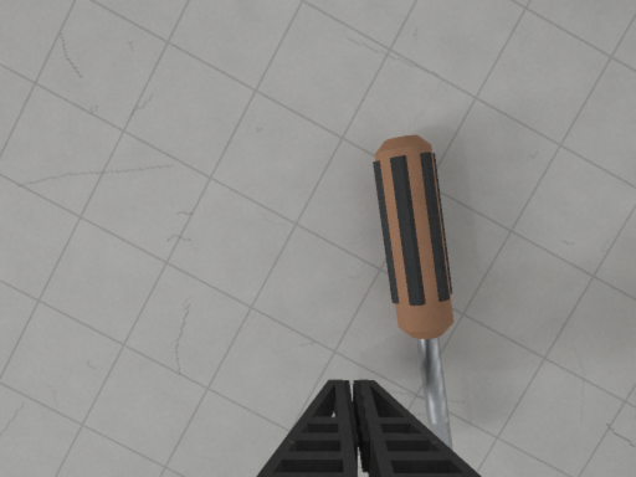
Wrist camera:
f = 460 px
1. How far does the camera sit from the screwdriver at [417, 260]?
(a) 8.4 in
(b) 2.4 in
(c) 4.5 in
(d) 15.7 in
(c)
2. please estimate depth for the spot at [281, 368]
(a) 19.8 in
(b) 5.2 in
(c) 10.2 in
(d) 38.5 in
(b)
3. What is the distance between the screwdriver at [417, 260] and the spot at [128, 186], measured point to point?
(a) 3.2 in
(b) 6.7 in
(c) 1.5 in
(a)
4. Is the spot at [319, 19] less than 10 in away from where the picture was taken?
(a) Yes
(b) No
(a)
5. Distance of the spot at [101, 117] from the lens?
(a) 5.0 in
(b) 2.4 in
(a)
6. Are the camera and the spot at [92, 363] separated by more than 7.9 in?
(a) No
(b) Yes
(a)
7. For this image, determine the depth of the spot at [128, 186].
(a) 2.6 in
(b) 5.1 in
(b)
